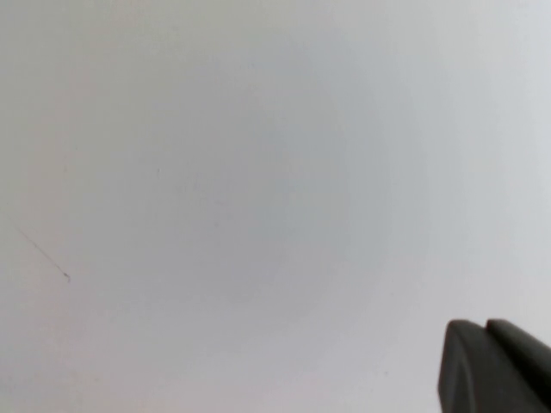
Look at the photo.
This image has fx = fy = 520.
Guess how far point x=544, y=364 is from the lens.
94mm

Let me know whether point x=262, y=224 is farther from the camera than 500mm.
yes

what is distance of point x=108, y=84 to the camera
566mm

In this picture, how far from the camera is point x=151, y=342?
624mm

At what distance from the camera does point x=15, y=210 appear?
588mm

